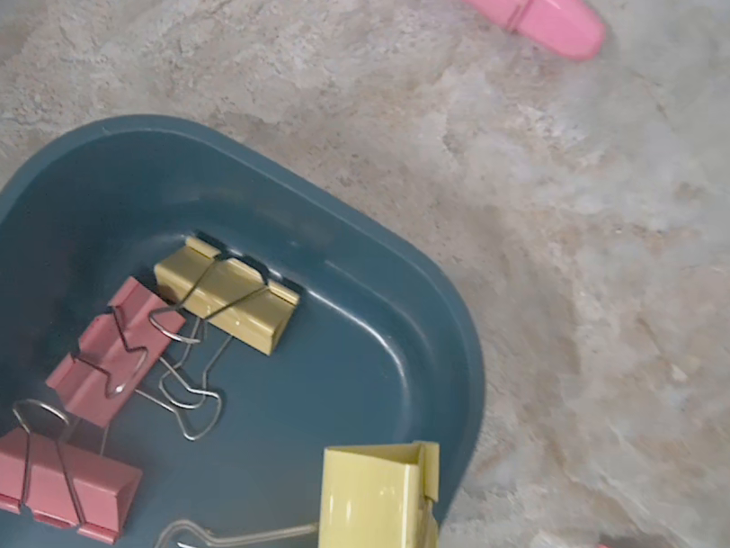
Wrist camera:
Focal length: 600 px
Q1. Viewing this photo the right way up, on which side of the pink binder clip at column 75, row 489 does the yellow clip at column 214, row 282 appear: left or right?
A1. right

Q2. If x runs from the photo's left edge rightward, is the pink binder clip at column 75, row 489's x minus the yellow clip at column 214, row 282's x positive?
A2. no

